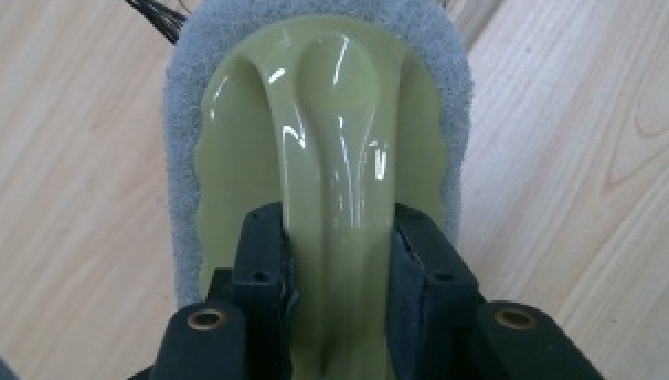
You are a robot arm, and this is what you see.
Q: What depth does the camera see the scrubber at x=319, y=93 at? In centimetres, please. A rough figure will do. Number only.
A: 9
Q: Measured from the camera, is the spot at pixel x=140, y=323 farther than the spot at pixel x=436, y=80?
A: Yes.
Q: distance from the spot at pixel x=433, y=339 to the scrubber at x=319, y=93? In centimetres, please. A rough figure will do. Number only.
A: 5
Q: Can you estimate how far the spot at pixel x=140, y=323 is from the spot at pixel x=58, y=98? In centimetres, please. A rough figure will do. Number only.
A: 18
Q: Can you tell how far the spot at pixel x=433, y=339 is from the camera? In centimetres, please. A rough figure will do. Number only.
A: 8
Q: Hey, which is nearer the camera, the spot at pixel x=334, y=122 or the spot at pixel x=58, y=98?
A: spot at pixel x=334, y=122
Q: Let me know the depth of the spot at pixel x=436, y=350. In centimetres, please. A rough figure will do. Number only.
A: 8
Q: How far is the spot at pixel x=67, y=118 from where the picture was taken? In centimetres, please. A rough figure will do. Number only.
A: 34
